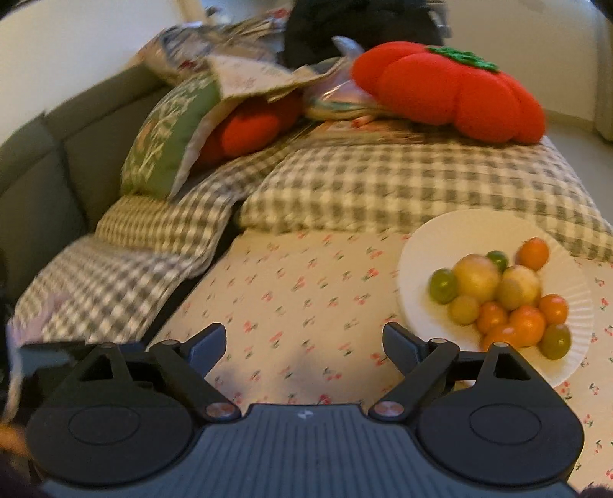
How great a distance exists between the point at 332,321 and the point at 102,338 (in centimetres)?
29.9

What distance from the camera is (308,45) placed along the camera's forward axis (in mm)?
827

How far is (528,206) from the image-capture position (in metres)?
0.26

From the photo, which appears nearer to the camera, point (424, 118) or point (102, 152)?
point (424, 118)

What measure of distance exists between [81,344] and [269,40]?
4.369 ft

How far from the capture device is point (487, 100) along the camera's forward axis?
292 millimetres

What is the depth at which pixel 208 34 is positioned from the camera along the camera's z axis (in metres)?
0.77

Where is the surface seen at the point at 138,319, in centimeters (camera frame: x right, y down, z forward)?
(-22.0, 7.9, 32.5)

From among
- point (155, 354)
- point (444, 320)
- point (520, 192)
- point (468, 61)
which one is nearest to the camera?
point (155, 354)

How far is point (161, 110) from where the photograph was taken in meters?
0.47

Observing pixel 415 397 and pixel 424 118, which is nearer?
pixel 415 397

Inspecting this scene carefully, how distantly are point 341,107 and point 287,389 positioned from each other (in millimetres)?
510

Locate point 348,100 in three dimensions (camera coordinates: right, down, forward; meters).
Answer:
(0.088, -0.320, 0.503)

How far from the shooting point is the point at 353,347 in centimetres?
26.1

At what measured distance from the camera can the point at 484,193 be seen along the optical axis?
286 millimetres

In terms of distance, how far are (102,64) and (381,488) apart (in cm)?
139.2

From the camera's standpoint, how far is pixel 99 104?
2.051 feet

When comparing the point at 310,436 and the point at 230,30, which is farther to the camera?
the point at 230,30

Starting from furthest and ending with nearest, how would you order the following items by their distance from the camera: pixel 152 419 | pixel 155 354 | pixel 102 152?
pixel 102 152
pixel 155 354
pixel 152 419

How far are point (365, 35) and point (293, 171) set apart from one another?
789 millimetres

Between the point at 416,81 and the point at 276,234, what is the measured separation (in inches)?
12.25

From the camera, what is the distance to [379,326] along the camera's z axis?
0.27 m

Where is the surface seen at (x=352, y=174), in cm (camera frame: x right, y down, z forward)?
(6.5, -11.6, 37.0)
